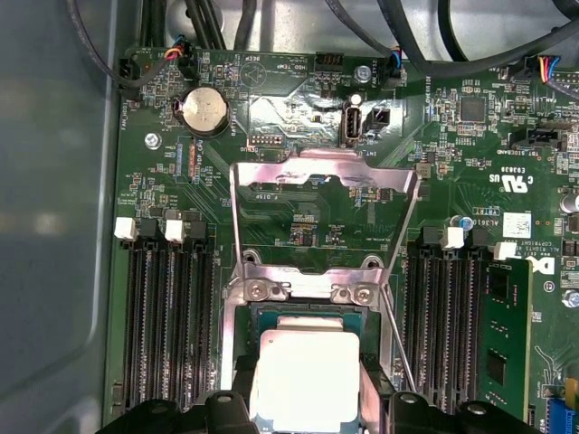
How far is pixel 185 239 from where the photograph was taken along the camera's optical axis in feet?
0.503

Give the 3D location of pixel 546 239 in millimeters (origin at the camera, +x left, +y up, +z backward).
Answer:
(-119, -8, -164)

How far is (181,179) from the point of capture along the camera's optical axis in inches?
6.41

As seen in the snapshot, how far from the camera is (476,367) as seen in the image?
0.514 ft

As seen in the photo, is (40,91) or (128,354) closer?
(40,91)

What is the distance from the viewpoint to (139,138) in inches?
6.42

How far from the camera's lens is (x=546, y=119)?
6.49 inches

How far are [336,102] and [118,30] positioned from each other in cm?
10.4

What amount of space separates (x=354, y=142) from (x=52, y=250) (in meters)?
0.126

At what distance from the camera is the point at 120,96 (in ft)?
0.537

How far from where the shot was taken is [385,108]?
164 millimetres

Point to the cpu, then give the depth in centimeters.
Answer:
(302, 366), 15.1 centimeters

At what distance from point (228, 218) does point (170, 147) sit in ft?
0.137

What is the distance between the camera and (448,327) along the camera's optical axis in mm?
158

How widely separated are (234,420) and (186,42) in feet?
0.461

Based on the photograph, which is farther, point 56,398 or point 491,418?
point 56,398

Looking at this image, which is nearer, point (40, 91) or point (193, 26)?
point (40, 91)

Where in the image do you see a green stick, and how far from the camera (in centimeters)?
[503,334], 14.2 centimeters

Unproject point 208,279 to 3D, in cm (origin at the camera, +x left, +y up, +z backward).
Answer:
(3.5, -2.6, -16.0)
